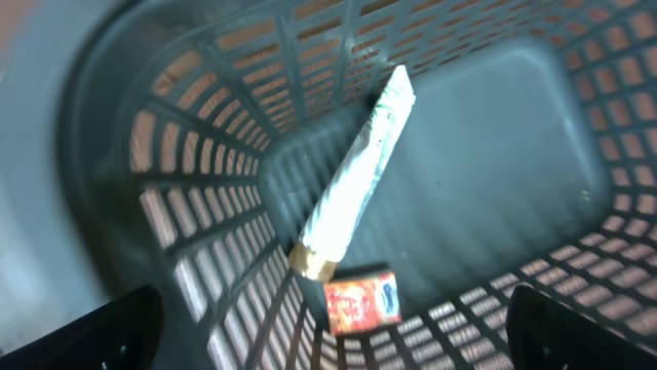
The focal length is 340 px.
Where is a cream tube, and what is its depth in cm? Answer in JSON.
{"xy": [332, 224], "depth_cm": 30.9}
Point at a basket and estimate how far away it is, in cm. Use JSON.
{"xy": [208, 116], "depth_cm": 19.9}
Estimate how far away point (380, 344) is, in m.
0.325
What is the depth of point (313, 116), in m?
0.329
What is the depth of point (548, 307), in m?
0.076
